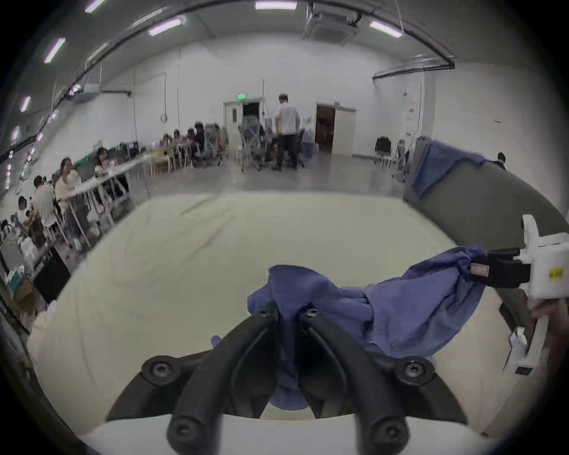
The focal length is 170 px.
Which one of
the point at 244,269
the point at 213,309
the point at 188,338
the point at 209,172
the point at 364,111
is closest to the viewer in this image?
the point at 188,338

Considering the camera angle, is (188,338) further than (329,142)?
No

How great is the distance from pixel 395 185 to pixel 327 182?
186.0 centimetres

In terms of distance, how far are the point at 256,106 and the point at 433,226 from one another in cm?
663.1

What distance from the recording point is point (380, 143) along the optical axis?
5273mm

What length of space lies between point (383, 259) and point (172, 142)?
5852mm

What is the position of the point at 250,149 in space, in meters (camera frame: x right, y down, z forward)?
(-0.705, -1.638, 3.220)

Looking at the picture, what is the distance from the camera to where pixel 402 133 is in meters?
5.666

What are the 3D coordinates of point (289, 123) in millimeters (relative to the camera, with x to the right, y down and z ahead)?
(96, -2060, 2938)

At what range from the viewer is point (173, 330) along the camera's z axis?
0.307 meters

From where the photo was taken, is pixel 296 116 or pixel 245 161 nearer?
pixel 296 116

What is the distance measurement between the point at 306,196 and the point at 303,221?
12.04 inches

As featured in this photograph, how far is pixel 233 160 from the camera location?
4576 mm

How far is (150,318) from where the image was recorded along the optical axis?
31.8 centimetres

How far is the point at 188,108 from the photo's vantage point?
485.4cm

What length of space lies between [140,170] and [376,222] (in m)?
5.726

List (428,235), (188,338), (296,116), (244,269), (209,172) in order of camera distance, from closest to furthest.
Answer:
(188,338) → (244,269) → (428,235) → (296,116) → (209,172)

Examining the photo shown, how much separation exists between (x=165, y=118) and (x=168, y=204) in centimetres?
726.3

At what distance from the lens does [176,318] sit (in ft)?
1.110

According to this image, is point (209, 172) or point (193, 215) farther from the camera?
point (209, 172)

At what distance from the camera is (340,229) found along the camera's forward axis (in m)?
0.722

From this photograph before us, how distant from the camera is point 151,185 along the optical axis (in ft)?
9.883

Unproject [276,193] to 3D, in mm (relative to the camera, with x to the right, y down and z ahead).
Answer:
(-54, -217, 1052)
